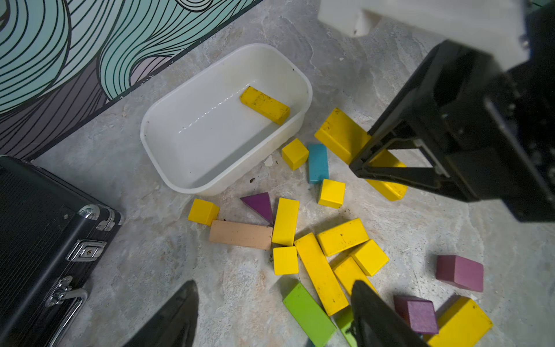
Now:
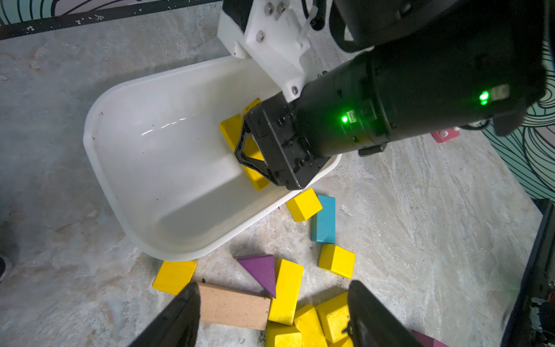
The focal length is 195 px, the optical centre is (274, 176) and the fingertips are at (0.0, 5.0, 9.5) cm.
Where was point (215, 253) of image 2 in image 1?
[230, 201]
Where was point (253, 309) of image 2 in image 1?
[259, 234]
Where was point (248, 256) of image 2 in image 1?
[251, 196]
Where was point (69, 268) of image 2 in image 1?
[149, 218]
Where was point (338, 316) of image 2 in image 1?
[332, 235]
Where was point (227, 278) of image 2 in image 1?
[241, 218]
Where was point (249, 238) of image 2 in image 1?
[255, 188]
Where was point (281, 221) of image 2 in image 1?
[280, 172]
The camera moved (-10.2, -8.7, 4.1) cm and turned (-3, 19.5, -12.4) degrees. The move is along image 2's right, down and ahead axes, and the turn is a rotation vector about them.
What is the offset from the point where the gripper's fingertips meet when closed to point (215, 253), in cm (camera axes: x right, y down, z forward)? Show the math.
In image 1: (230, 201)
Lens distortion: small
With the camera's turn undone = (230, 201) rotated by (3, -19.5, 12.4) degrees = (148, 174)
Parallax in y = 174 - 253 = -79 px
Pixels from centre = 174 - 176 = -2 px
Depth = (focal length * move down - pixels from centre * move ahead) / parallax = (195 * (-8.7) - (-2) * 4.1) / (-79) = (-1696.5 - (-8.2)) / (-79) = -1688.3 / (-79) = 21.4 cm
Right of the camera ≈ -6.5 cm
Down from the camera ≈ 7.9 cm
Offset = (right, down, depth) - fingertips = (-6.5, 7.9, 21.4) - (0.0, 5.0, 9.5) = (-6.5, 2.9, 11.9) cm
Would closing now pinch that exact spot? no
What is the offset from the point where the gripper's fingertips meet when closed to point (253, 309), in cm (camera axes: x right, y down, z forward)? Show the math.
In image 1: (259, 234)
Lens distortion: small
With the camera's turn undone = (259, 234) rotated by (3, -19.5, 12.4) degrees = (176, 216)
Parallax in y = 216 - 309 = -93 px
Pixels from centre = 216 - 176 = 40 px
Depth = (focal length * move down - pixels from centre * move ahead) / parallax = (195 * (-8.7) - 40 * 4.1) / (-93) = (-1696.5 - 164) / (-93) = -1860.5 / (-93) = 20.0 cm
Right of the camera ≈ -2.1 cm
Down from the camera ≈ 12.7 cm
Offset = (right, down, depth) - fingertips = (-2.1, 12.7, 20.0) - (0.0, 5.0, 9.5) = (-2.1, 7.7, 10.5) cm
Would closing now pinch that exact spot? no
